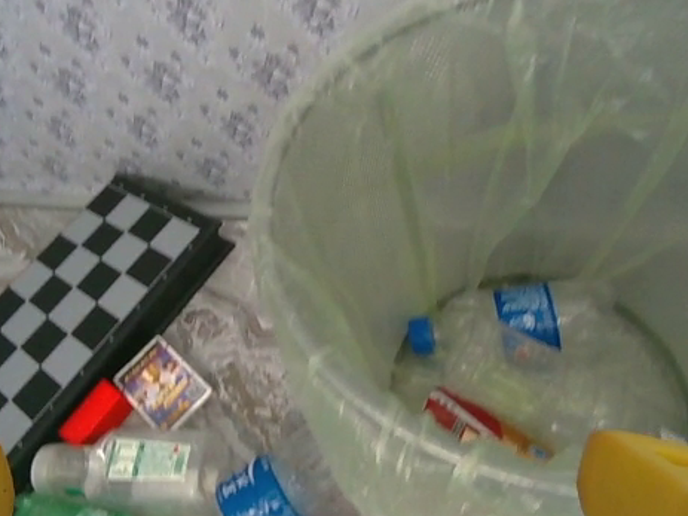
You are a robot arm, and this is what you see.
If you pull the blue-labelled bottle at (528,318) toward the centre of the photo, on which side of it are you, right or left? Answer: left
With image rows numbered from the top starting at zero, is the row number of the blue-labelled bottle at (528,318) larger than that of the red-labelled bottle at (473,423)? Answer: no
